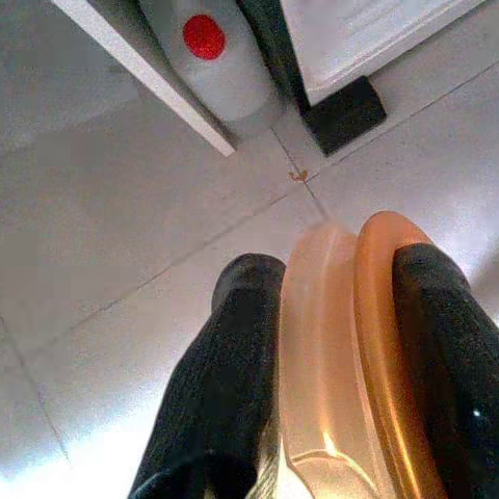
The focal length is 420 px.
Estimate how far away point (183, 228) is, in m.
0.64
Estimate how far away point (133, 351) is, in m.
0.64
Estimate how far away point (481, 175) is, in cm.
63.8
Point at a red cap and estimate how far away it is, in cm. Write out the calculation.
Location: (205, 41)
Endpoints: (189, 50), (218, 25)
Size in pixels = √((218 - 189)² + (50 - 25)²) = 38 px
Physical size ≈ 4.0 cm
Distance = focal length · physical size / size in pixels = 420 · 4.0 / 38 = 44.2 cm
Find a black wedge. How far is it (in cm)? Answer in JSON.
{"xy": [343, 113], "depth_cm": 61.9}
